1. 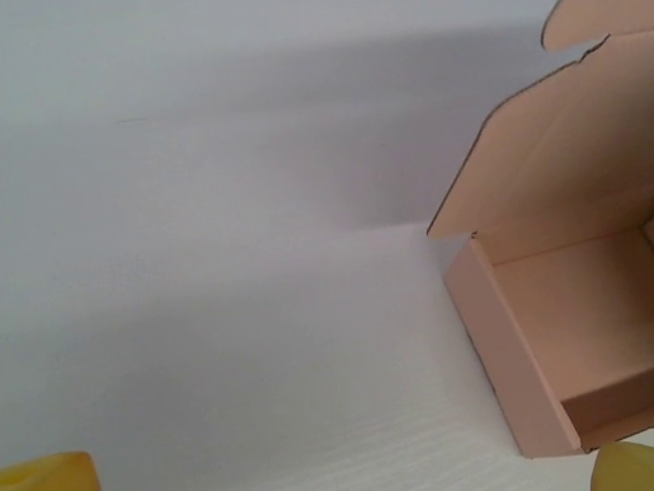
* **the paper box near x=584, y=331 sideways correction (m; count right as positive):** +0.138
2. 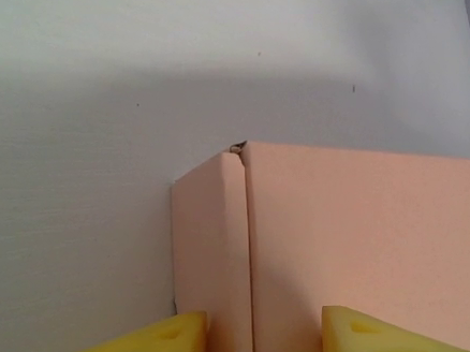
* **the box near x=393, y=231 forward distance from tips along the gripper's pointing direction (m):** 0.029
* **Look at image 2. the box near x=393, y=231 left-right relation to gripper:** right
